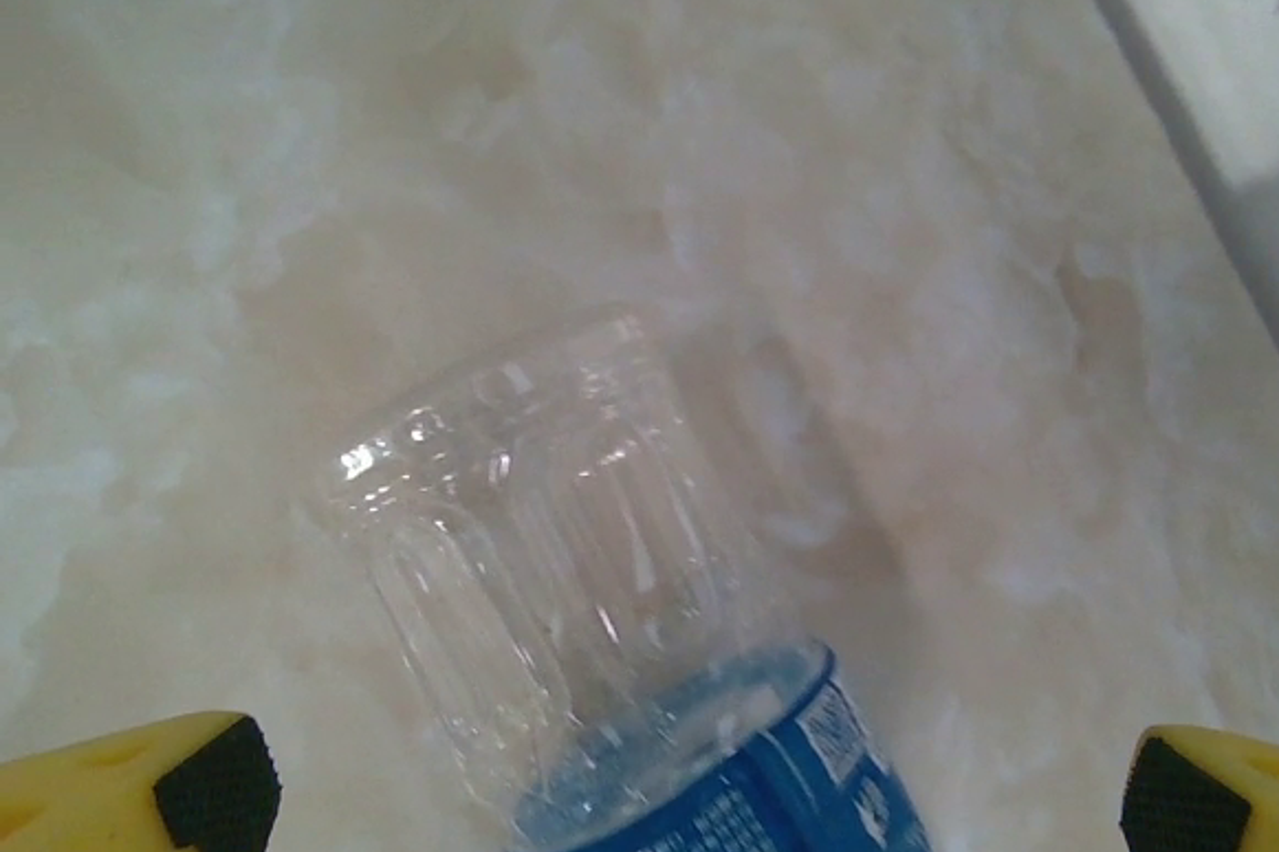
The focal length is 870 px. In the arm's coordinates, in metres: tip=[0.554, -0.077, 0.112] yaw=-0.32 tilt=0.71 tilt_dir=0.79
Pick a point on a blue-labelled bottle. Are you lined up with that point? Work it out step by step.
Blue-labelled bottle: at (692, 793)
Going straight down, the gripper lands at: (535, 681)
Error right in the image ≈ 0.012 m
Error up in the image ≈ -0.011 m
Image right, in the arm's axes = (cos(yaw), sin(yaw)) = (cos(-0.32), sin(-0.32)) = (0.949, -0.315)
Image up, in the arm's axes = (-sin(yaw), cos(yaw)) = (0.315, 0.949)
Move = error right × image right + error up × image up = 0.012 × (0.949, -0.315) + (-0.011) × (0.315, 0.949) = (0.008, -0.014) m
New position = tip + move = (0.554, -0.077) + (0.008, -0.014) = (0.562, -0.091) m
Distance to move = √(0.008² + (-0.014)²) = 0.016 m
Lined up (within 0.02 m)? 0.016 < 0.02, so yes
